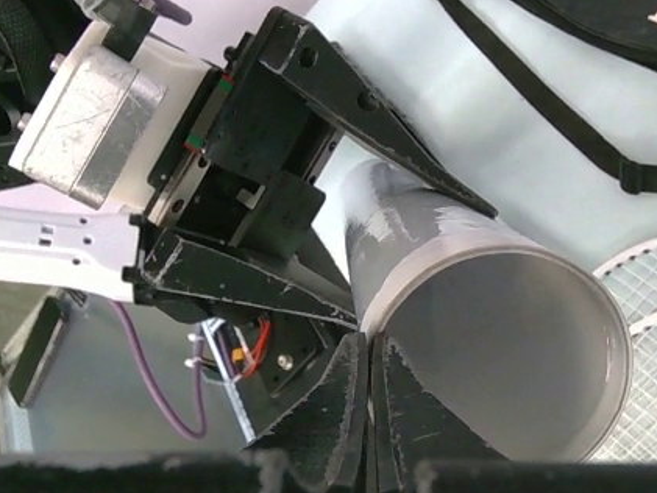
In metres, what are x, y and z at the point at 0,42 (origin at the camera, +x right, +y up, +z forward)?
(-0.127, 0.079, 0.251)

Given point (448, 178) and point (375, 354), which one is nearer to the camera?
point (375, 354)

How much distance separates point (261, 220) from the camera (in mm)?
272

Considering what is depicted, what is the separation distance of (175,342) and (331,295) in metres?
0.463

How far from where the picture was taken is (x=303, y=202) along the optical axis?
0.289 meters

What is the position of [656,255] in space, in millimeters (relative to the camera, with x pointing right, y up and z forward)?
(212, -5, 378)

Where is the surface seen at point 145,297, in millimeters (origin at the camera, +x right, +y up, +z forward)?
(-147, -42, 505)

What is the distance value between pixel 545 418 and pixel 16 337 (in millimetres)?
956

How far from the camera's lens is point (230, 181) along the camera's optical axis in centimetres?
25.6

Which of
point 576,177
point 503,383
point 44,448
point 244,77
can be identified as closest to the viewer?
point 503,383

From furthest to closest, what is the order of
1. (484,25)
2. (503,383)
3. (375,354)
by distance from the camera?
(484,25)
(503,383)
(375,354)

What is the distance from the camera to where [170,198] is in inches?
9.17

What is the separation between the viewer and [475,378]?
155 millimetres

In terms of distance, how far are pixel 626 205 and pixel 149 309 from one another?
54.4cm

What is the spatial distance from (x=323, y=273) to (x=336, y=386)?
464 millimetres

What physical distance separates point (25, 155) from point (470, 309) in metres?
0.132

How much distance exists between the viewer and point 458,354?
15.6cm

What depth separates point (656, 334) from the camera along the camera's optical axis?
1.191 feet

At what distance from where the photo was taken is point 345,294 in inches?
10.79

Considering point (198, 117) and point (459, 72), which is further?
point (459, 72)

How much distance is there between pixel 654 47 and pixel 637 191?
100 mm

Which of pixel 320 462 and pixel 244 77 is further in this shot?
pixel 244 77

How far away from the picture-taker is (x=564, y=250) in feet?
1.395
